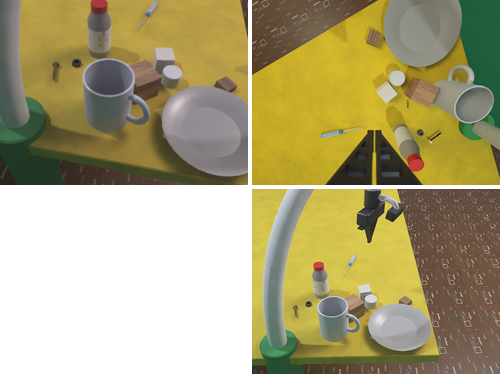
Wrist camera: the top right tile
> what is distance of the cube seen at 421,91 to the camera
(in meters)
Maybe 0.229 meters.
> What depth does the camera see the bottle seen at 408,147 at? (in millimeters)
220 millimeters or so.
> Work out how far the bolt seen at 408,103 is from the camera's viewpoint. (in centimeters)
Approximately 28.4 centimeters.
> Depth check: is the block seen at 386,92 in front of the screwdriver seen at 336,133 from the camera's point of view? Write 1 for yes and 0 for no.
1
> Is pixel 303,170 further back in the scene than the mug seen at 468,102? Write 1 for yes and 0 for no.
1
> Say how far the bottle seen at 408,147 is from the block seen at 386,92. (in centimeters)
I'd say 12.8 centimeters.
